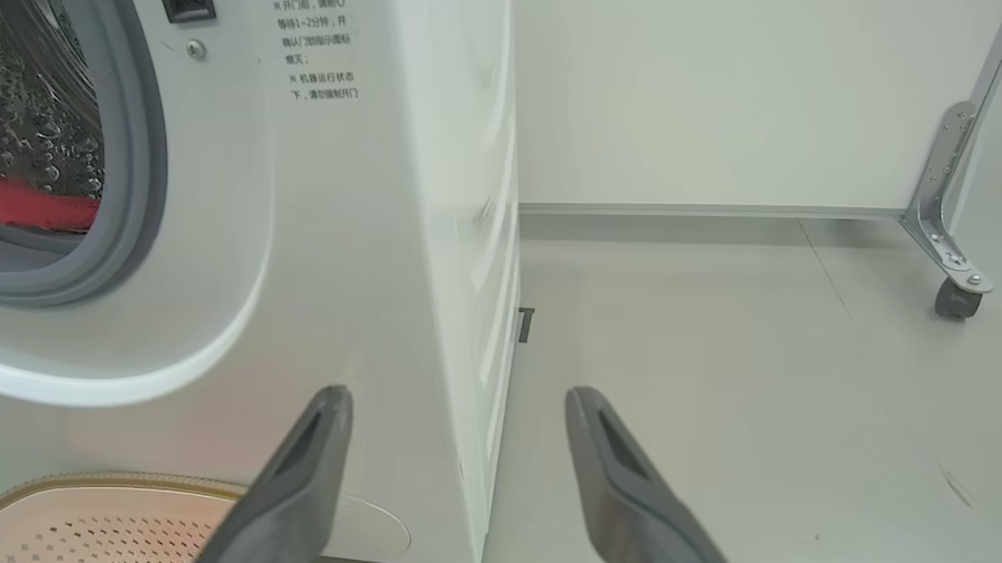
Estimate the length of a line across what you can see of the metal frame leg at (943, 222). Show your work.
Actual span ~ 23.0 cm
Edge pixels: (936, 133), (951, 315)
Span in pixels = sqrt((951 - 936)**2 + (315 - 133)**2) = 183 px
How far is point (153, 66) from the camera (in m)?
0.232
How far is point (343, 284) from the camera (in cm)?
27.0
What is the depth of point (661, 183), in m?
0.779
